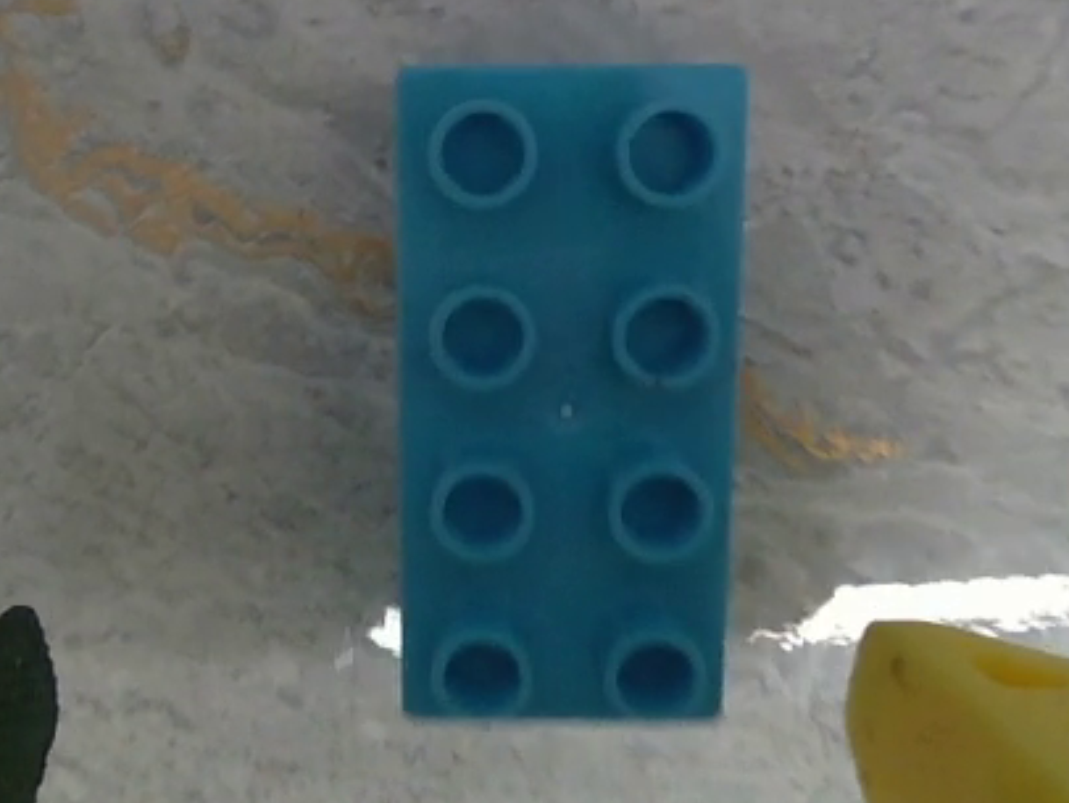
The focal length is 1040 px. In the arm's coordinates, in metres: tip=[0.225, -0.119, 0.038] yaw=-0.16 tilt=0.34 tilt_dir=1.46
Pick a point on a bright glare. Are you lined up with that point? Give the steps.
Bright glare: pixel (993, 601)
Where the gripper would land: (441, 657)
Offset right in the picture ≈ 0.063 m
Offset up in the picture ≈ -0.004 m
Picture right, in the arm's axes = (cos(yaw), sin(yaw)) = (cos(-0.16), sin(-0.16)) = (0.987, -0.159)
Picture up, in the arm's axes = (-sin(yaw), cos(yaw)) = (0.159, 0.987)
Move = offset right · picture right + offset up · picture up = 0.063 · (0.987, -0.159) + (-0.004) · (0.159, 0.987) = (0.062, -0.014) m
Target = tip + move = (0.225, -0.119) + (0.062, -0.014) = (0.287, -0.133) m
Distance to move = √(0.062² + (-0.014)²) = 0.064 m
Lined up (within 0.02 m)? 0.064 ≥ 0.02, so no
